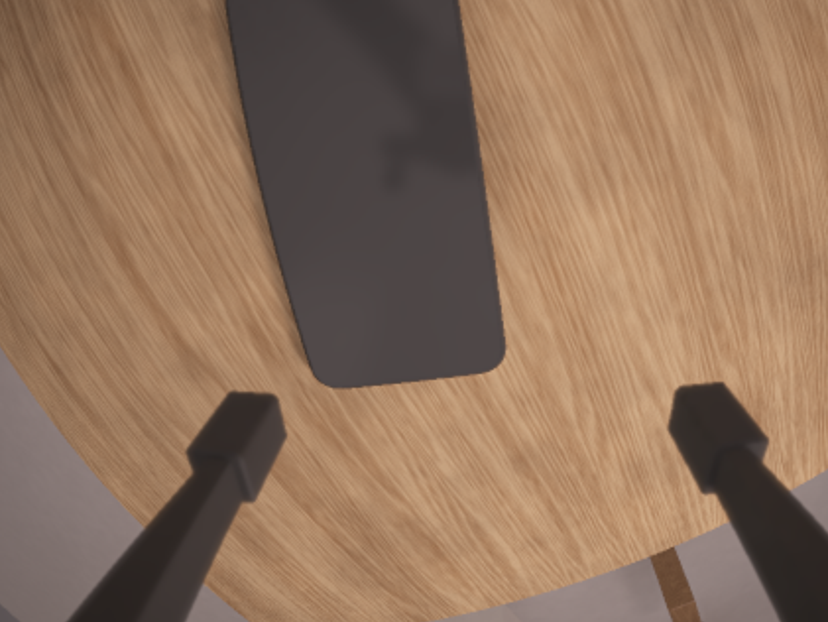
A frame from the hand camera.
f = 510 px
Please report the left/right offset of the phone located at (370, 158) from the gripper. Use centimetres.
left: 3.3 centimetres

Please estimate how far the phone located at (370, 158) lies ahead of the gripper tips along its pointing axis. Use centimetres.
9.4 centimetres

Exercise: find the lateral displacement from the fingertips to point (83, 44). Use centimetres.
left: 15.0 centimetres

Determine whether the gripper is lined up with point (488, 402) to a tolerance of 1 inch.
no

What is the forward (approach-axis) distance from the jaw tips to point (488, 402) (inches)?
4.3 inches

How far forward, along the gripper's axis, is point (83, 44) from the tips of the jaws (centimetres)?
9.7 centimetres

